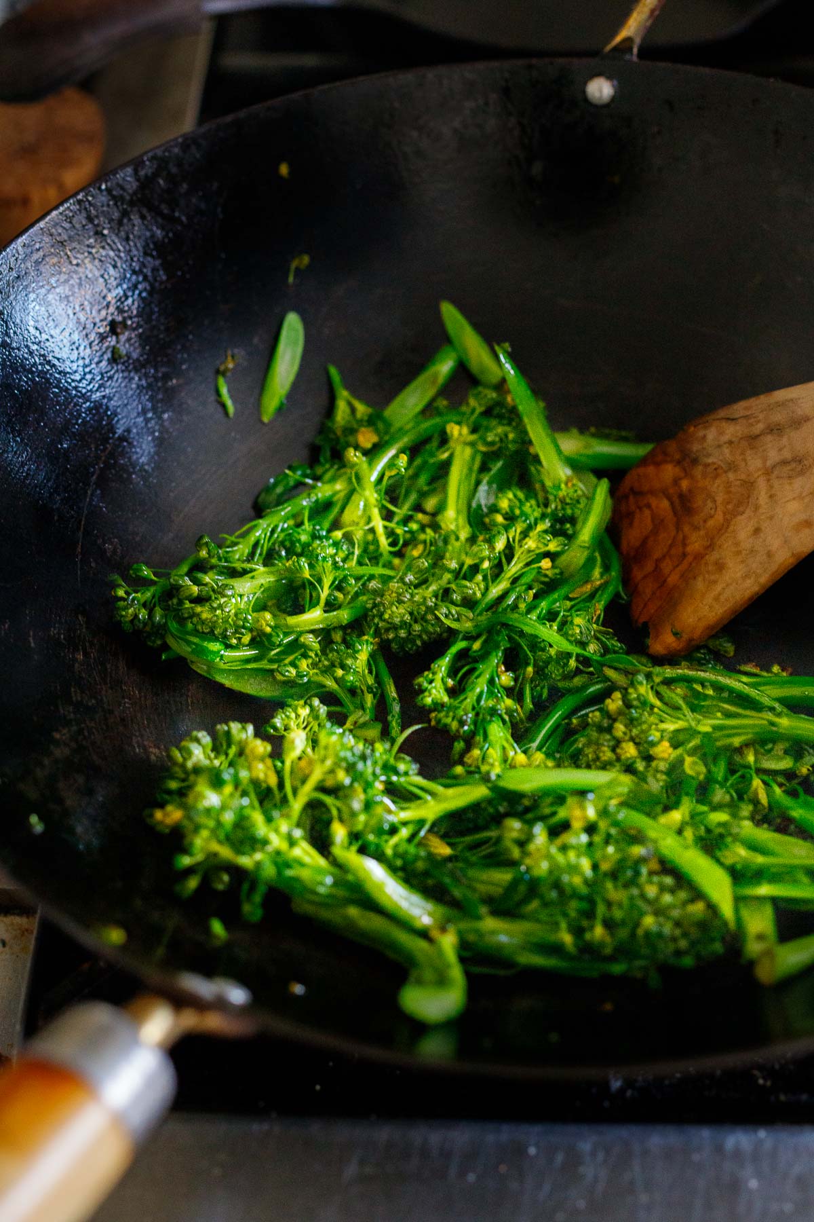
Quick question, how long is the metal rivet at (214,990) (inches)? approximately 0.7 inches
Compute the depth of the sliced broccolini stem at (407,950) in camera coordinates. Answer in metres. approximately 0.336 metres
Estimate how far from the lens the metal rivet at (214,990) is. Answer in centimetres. approximately 28.6 centimetres
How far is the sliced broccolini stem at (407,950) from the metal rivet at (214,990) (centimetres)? approximately 6.5 centimetres
